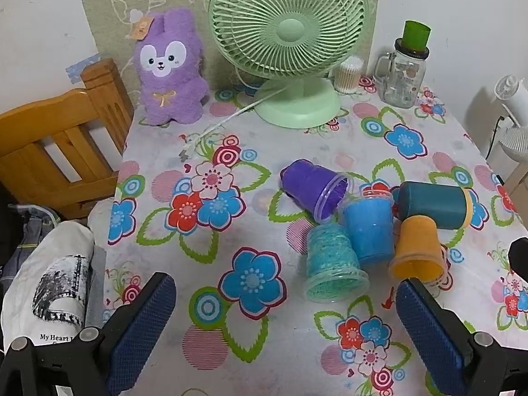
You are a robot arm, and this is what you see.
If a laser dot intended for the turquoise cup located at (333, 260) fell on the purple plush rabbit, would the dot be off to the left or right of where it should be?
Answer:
left
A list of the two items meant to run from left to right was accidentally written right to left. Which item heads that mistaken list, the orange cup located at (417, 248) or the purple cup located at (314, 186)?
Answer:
the orange cup
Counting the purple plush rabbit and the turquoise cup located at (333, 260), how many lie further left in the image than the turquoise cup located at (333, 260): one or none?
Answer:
one
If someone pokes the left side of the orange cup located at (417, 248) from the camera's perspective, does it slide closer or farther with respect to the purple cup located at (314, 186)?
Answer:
farther
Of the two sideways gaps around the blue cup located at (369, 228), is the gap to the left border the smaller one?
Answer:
no
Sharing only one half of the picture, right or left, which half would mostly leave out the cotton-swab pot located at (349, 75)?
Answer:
left
